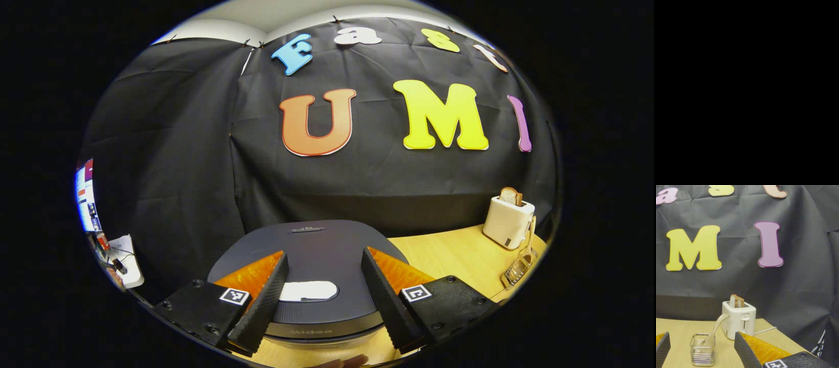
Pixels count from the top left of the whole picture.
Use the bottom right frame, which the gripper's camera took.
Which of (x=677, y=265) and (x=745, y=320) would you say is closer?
(x=745, y=320)

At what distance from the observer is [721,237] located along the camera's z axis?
2.412ft

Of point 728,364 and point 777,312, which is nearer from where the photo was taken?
point 728,364

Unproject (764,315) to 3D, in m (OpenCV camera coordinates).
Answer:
(0.122, 0.265, 0.800)

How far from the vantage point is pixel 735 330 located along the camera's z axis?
1.619ft

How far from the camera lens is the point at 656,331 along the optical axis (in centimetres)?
46.1

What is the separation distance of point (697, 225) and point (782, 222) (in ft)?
1.734

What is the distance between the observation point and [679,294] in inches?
26.76

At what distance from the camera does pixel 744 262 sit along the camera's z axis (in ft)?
2.386

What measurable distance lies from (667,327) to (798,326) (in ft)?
2.512

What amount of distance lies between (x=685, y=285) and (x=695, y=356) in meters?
0.504

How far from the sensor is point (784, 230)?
0.755 metres

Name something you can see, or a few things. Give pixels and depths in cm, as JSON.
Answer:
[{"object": "spoon", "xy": [716, 326], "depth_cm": 37.9}, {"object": "toaster", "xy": [738, 318], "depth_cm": 49.8}, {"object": "holder", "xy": [703, 349], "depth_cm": 28.7}]

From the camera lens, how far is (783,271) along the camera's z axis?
0.766 metres

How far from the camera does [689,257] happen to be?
2.322ft

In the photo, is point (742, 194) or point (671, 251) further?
point (742, 194)

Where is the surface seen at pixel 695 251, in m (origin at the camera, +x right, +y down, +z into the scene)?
(-0.294, -0.172, 0.715)

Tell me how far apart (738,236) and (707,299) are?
445 millimetres
